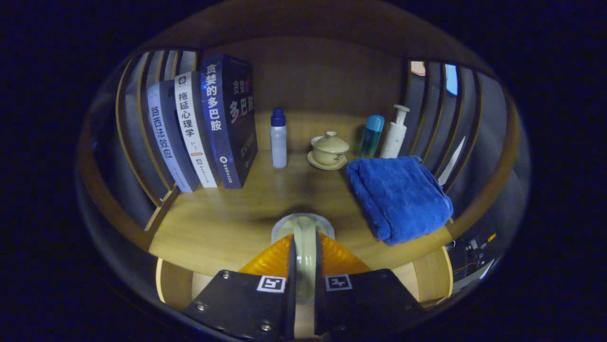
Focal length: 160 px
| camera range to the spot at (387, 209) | 7.2 inches. |
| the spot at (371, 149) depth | 13.0 inches. |
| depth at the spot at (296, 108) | 13.0 inches. |
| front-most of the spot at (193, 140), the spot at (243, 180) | The spot at (193, 140). |
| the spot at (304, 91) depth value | 12.0 inches. |
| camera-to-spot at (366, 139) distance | 12.8 inches. |
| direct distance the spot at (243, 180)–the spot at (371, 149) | 11.3 inches. |
